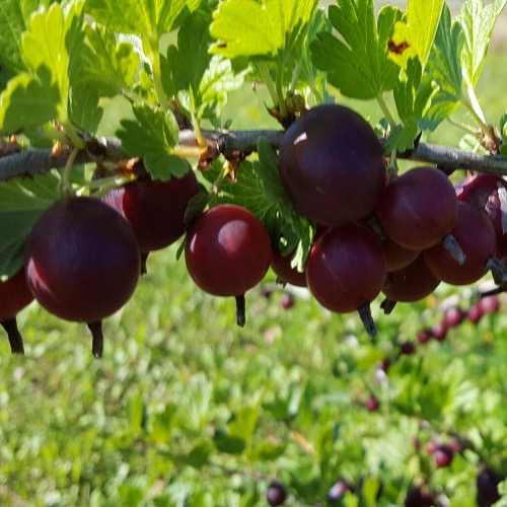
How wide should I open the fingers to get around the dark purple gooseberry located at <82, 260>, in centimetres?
1.9 cm
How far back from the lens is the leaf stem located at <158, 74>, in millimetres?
172 mm
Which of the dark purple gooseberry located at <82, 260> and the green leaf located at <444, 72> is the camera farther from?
the green leaf
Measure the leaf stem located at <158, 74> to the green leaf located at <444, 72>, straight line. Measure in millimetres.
53 mm
